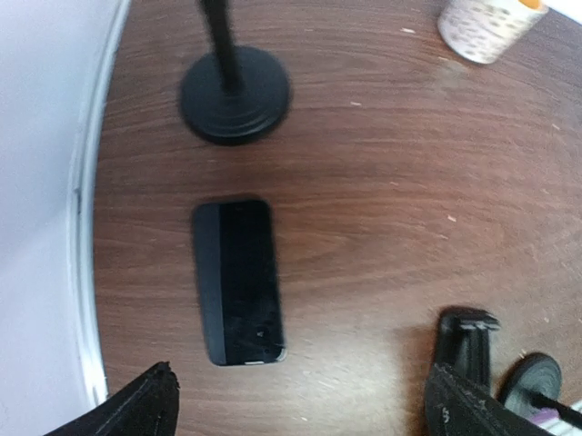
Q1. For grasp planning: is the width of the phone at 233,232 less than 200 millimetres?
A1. yes

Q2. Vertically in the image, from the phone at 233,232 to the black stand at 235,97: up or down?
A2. up

